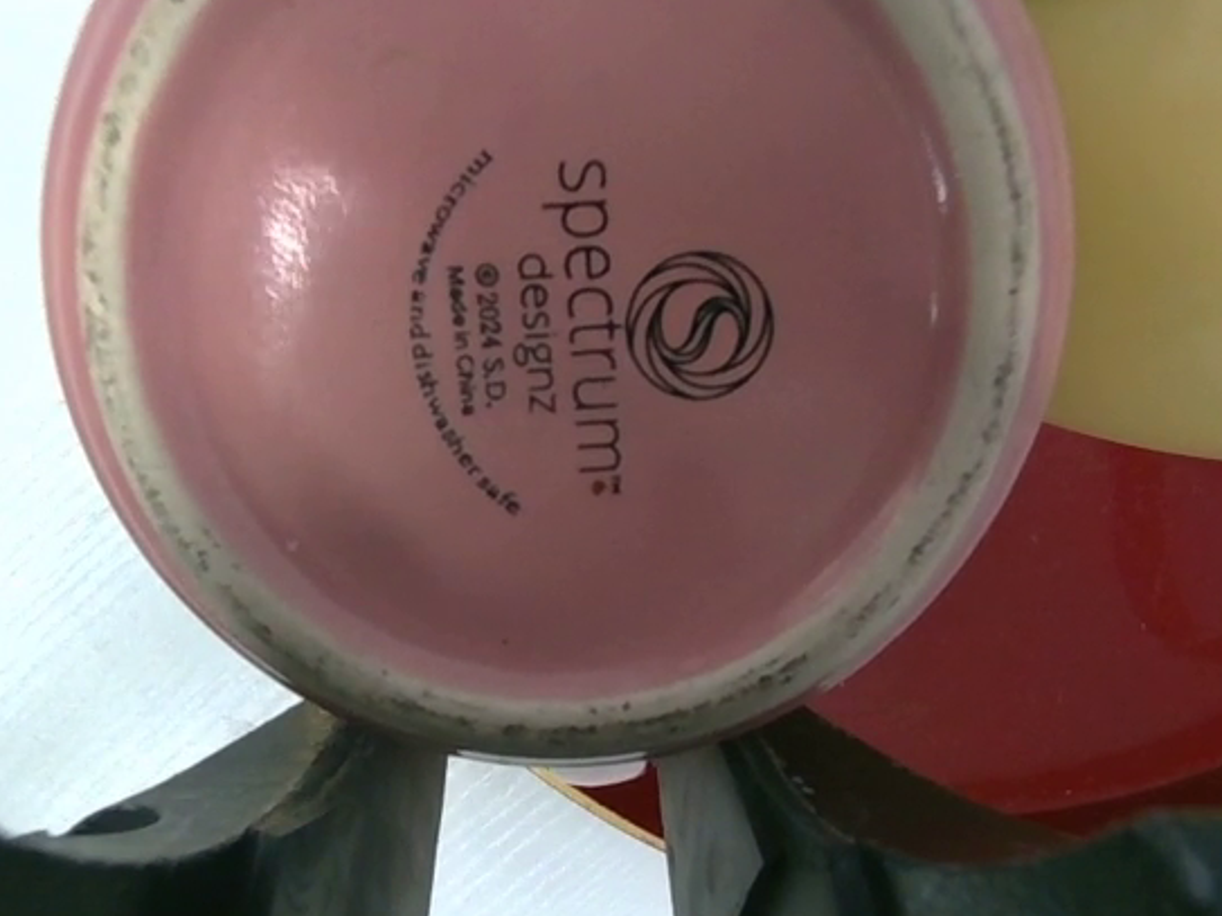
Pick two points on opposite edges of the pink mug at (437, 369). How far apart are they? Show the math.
True span ≈ 9.3 cm
Edge pixels: (59, 369), (1052, 369)
Apparent span = 1052 - 59 = 993 px
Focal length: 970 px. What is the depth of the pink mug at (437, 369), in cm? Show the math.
Depth = focal length * true span / apparent span = 970 * 9.3 / 993 = 9.1 cm
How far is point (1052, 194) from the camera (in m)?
0.084
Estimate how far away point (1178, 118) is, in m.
0.093
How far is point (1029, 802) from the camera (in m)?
0.223
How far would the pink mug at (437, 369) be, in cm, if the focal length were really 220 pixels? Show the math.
Depth = focal length * true span / apparent span = 220 * 9.3 / 993 = 2.1 cm
